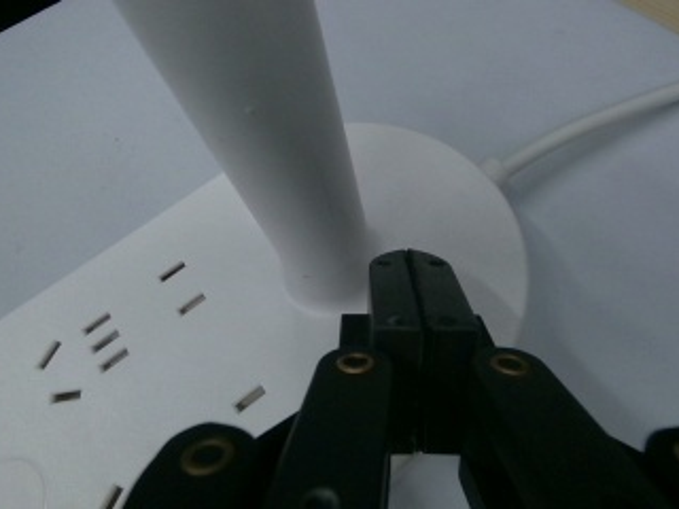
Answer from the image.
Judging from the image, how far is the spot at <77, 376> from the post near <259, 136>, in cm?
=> 9.4 cm
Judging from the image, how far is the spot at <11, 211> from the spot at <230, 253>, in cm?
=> 12.8 cm
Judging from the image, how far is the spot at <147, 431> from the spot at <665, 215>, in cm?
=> 16.7 cm
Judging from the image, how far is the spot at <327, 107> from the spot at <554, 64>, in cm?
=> 15.4 cm
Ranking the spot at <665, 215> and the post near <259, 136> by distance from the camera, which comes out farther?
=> the spot at <665, 215>
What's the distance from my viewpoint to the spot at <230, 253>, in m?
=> 0.133 m
